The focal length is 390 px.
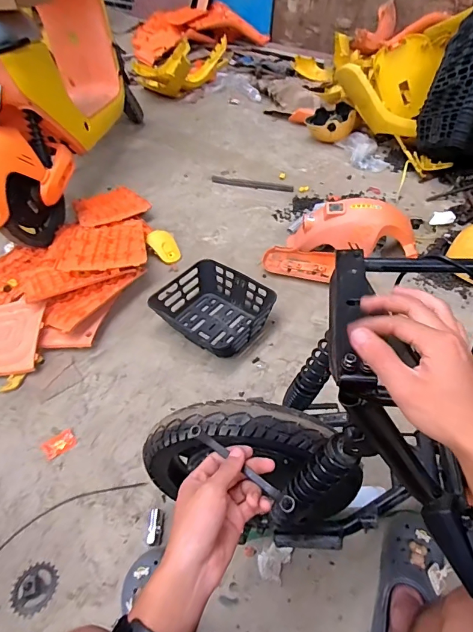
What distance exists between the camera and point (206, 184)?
1888 mm

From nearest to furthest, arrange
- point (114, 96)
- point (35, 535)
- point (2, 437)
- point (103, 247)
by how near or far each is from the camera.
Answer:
point (35, 535)
point (2, 437)
point (103, 247)
point (114, 96)

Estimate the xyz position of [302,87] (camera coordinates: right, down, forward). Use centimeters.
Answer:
(40.2, -137.9, 232.3)

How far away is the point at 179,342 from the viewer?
4.117ft

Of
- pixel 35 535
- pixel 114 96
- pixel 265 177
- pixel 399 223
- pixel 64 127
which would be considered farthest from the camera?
pixel 114 96

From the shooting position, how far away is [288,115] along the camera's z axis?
2.262m

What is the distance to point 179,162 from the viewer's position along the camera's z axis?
204.3 centimetres

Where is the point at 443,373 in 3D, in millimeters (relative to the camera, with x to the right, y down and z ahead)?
(158, 43, 285)

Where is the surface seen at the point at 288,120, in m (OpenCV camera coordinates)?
(0.309, -1.133, 2.234)

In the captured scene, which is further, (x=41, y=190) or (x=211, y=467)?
(x=41, y=190)

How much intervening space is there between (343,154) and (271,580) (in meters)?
1.870

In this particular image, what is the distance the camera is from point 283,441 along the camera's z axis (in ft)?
1.927

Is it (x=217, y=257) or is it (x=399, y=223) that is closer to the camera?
(x=399, y=223)

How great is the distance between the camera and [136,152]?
2.161m

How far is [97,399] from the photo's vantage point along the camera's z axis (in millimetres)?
1139

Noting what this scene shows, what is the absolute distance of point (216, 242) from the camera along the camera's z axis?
5.118 feet

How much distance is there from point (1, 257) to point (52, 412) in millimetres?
802

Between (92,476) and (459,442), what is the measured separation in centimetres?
92.4

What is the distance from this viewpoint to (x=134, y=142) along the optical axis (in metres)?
2.250

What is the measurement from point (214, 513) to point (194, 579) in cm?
5.3

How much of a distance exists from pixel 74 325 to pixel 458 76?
5.774 ft

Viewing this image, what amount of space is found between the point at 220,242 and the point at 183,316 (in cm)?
40.3
